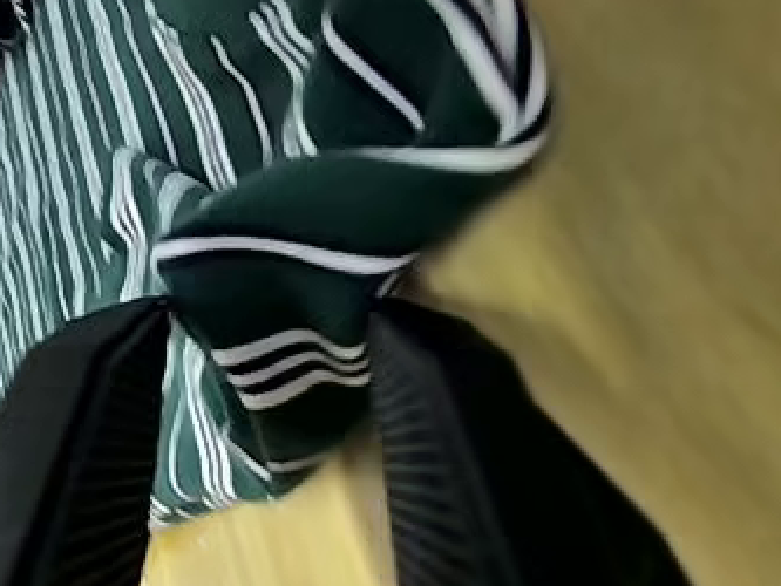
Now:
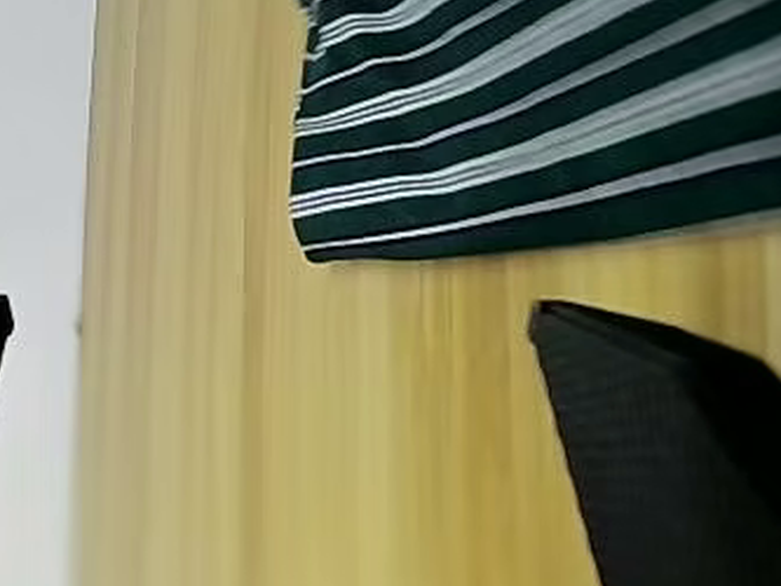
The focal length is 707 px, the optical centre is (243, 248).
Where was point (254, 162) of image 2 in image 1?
out of view
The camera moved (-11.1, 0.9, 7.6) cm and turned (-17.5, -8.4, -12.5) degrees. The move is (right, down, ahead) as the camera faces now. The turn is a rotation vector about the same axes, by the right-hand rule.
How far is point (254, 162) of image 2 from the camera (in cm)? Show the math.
Match in image 1: out of view, so can't triangulate
Estimated depth ~ 39.7 cm
